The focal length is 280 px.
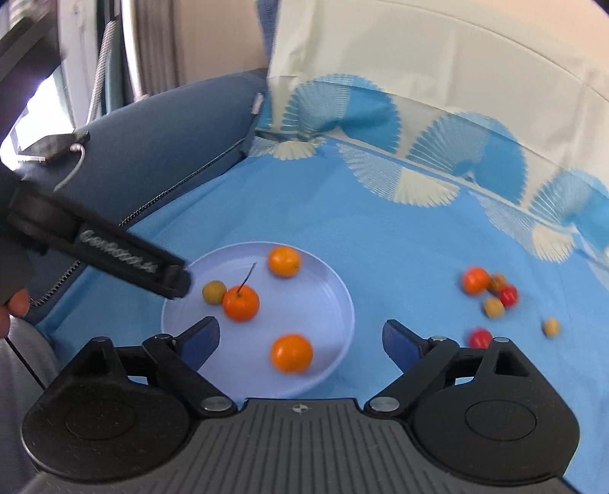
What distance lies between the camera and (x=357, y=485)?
3.5 centimetres

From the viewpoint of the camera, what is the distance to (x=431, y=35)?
0.375 metres

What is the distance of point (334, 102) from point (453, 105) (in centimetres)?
23.7

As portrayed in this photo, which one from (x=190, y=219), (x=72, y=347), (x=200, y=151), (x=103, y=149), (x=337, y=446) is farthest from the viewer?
(x=200, y=151)

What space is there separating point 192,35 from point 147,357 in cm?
105.0

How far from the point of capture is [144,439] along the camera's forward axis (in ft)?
0.134

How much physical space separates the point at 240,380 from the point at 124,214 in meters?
0.272

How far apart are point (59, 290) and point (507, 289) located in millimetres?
551

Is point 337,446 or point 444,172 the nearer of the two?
point 337,446

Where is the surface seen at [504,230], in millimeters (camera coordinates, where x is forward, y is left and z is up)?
(403, -351, 43)

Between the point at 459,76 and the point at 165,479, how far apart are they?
61.2cm

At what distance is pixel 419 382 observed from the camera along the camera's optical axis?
0.065 metres

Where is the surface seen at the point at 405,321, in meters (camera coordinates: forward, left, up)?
(0.290, -0.113, -0.072)

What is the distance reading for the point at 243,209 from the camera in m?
0.411

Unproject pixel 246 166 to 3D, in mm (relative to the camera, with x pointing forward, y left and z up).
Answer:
(485, 100, 158)

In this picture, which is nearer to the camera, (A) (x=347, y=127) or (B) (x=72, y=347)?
(B) (x=72, y=347)

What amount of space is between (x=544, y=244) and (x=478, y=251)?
0.181m

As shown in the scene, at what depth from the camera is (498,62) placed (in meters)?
0.346

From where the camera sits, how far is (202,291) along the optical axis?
29.2cm

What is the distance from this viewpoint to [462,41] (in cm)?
35.6

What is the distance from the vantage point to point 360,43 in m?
0.436

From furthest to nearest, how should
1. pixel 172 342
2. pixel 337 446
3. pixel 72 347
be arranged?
pixel 72 347, pixel 172 342, pixel 337 446
